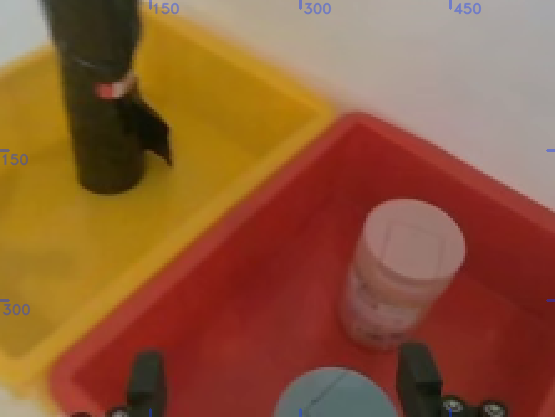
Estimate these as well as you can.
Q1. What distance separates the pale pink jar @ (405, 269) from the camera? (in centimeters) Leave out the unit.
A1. 25.8

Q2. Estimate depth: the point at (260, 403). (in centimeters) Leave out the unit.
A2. 29.1

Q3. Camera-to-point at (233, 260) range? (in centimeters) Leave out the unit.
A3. 29.7

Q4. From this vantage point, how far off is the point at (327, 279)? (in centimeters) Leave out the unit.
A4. 34.2

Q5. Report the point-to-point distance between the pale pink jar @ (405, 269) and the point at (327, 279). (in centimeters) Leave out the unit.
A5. 9.0

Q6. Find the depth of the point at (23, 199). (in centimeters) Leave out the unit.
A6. 35.7

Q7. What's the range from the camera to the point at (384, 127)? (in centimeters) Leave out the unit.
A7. 34.0

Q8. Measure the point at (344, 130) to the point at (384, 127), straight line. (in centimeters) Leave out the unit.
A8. 2.6

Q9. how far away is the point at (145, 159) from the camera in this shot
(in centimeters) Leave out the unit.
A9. 37.2

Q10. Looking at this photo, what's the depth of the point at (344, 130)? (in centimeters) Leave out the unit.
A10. 33.3

